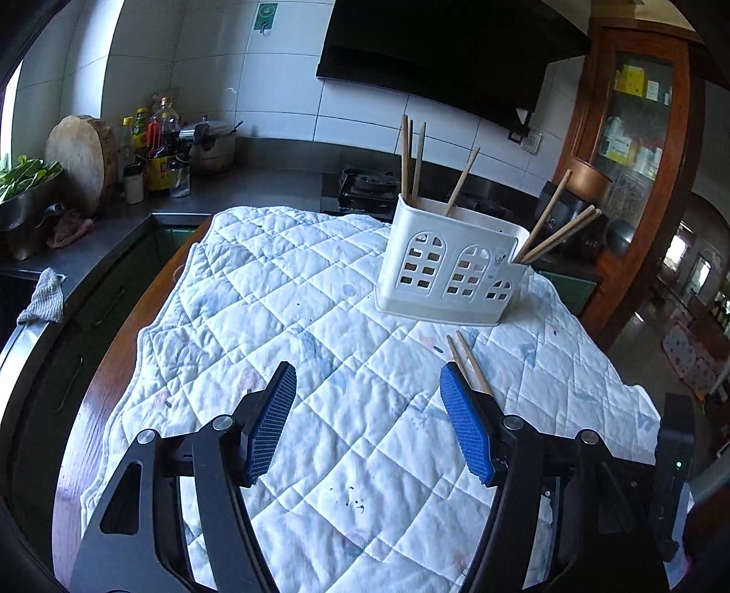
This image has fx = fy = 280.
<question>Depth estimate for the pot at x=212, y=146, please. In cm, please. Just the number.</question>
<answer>71.2</answer>
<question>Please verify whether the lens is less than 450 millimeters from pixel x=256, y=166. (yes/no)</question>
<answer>No</answer>
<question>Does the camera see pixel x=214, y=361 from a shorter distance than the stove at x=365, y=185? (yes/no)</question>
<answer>Yes</answer>
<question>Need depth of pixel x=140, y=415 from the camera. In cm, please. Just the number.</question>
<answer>17.4</answer>
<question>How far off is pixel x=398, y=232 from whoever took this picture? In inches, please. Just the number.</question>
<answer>12.3</answer>
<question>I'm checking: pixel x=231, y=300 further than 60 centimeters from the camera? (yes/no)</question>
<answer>No</answer>
